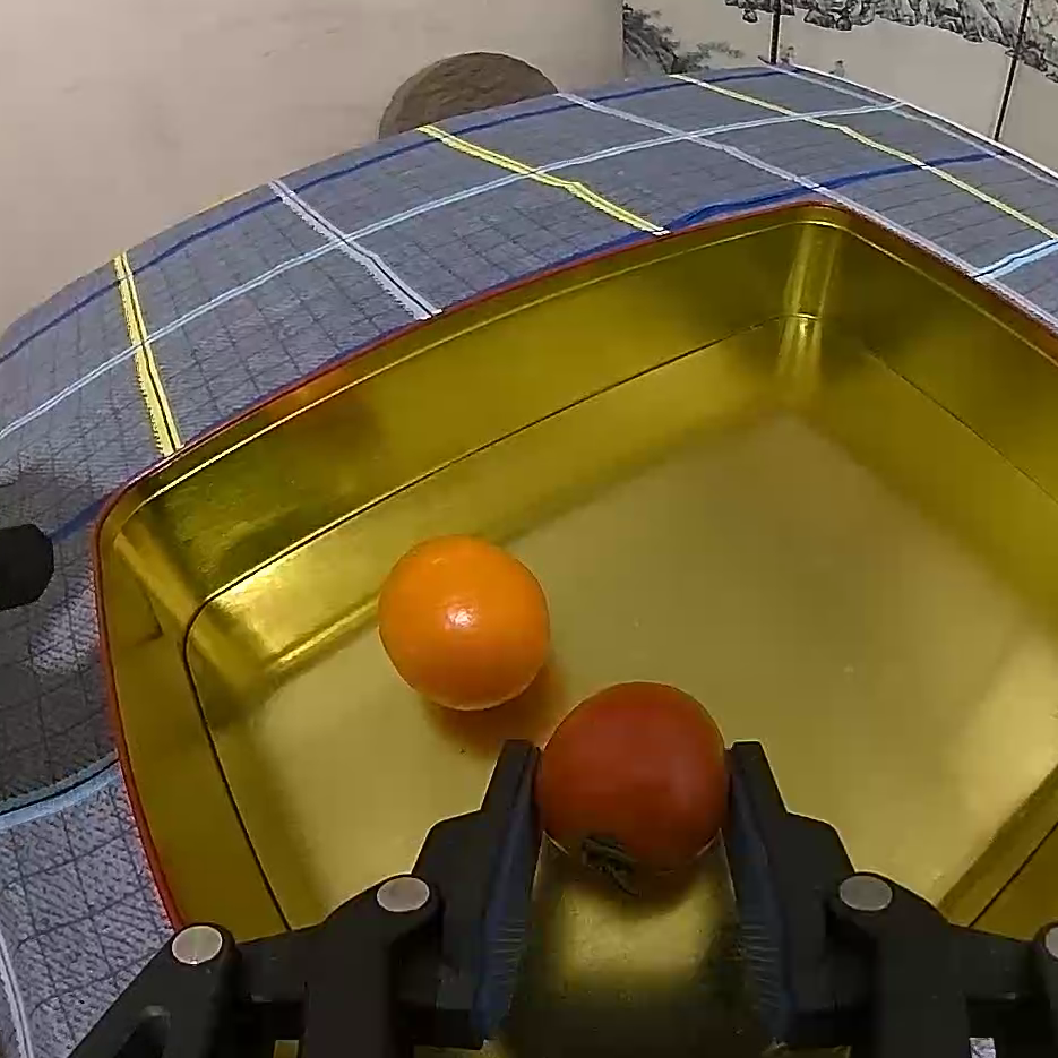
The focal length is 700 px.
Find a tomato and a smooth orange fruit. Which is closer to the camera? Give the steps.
Tomato: at (630, 786), depth ≈ 9.8 cm
Smooth orange fruit: at (461, 613), depth ≈ 13.1 cm
Compare the depths: 9.8 < 13.1
Closer to the camera: tomato
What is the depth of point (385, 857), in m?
0.133
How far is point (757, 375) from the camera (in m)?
0.218
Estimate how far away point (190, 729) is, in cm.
13.5
